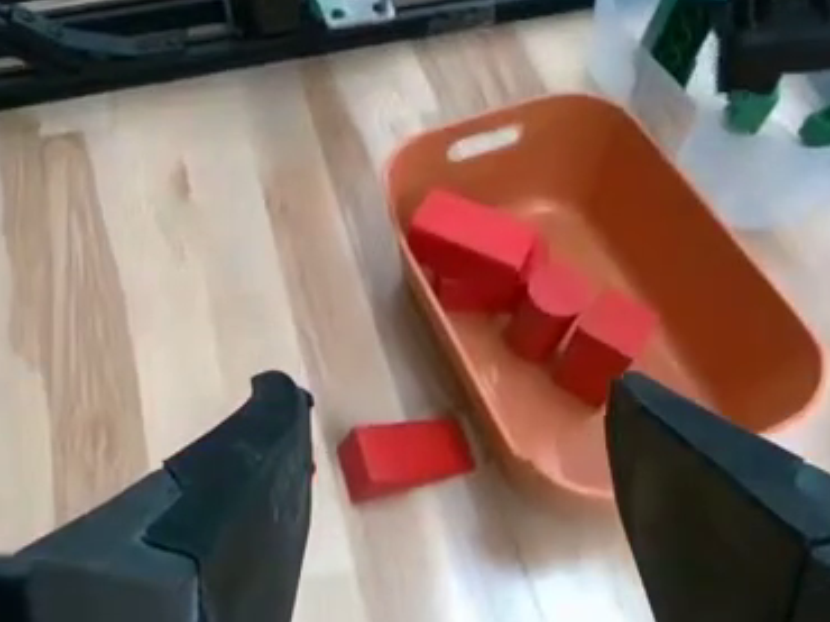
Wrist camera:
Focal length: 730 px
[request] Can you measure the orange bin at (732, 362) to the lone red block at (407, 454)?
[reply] Approximately 17.2 centimeters.
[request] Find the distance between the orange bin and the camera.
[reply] Approximately 36.8 centimeters.
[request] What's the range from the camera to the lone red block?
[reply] Approximately 35.4 centimeters.
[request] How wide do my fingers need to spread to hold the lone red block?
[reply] Approximately 3.2 centimeters.
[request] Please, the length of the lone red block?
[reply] Approximately 6.6 centimeters.
